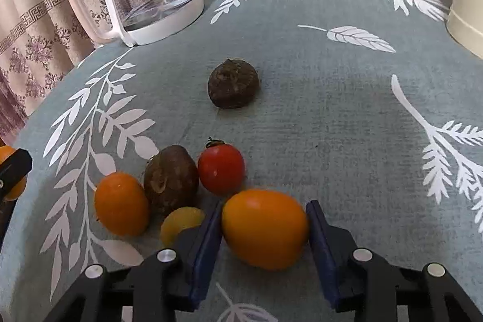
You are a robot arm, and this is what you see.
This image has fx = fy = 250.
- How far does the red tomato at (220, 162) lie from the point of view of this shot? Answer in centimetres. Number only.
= 13.8
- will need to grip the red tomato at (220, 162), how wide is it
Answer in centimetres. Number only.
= 2.8
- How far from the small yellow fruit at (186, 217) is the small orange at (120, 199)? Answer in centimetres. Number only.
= 4.2
